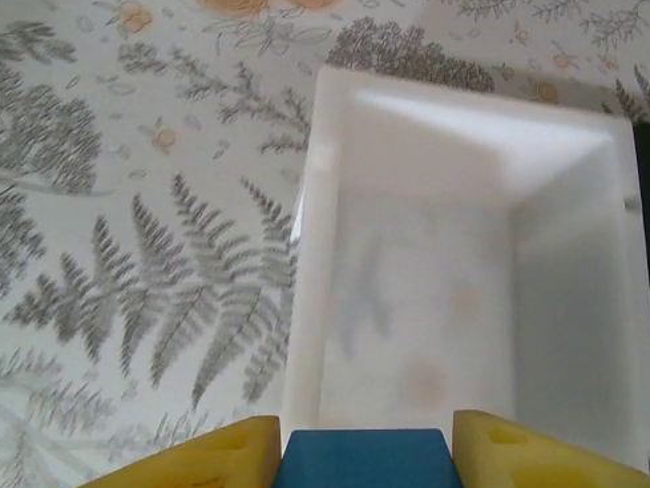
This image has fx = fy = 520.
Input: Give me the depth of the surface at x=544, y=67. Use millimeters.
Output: 288 mm
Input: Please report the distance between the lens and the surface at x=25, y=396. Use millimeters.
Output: 207 mm
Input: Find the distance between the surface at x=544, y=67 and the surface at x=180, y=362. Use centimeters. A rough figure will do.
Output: 25 cm
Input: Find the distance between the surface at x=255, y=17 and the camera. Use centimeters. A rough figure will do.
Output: 27 cm
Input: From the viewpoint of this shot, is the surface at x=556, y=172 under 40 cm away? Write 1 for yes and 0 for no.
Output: 1
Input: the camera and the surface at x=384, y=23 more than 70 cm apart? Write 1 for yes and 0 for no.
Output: 0
